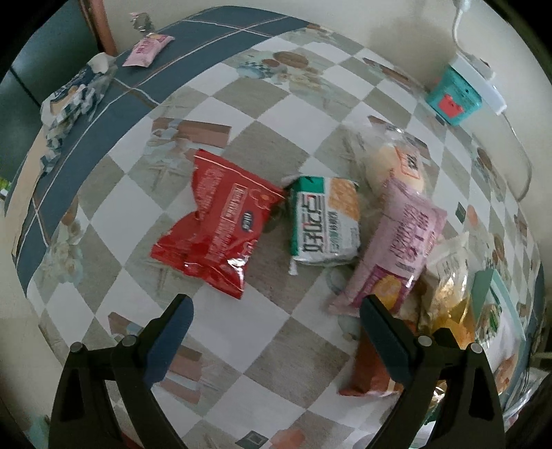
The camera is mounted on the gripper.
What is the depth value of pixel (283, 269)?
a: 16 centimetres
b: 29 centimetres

a: 16 centimetres

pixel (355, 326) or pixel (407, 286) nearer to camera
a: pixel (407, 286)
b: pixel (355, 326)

a: pixel (407, 286)

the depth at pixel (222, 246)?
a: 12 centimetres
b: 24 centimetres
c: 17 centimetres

a: 12 centimetres

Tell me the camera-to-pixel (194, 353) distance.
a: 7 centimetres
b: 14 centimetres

b: 14 centimetres

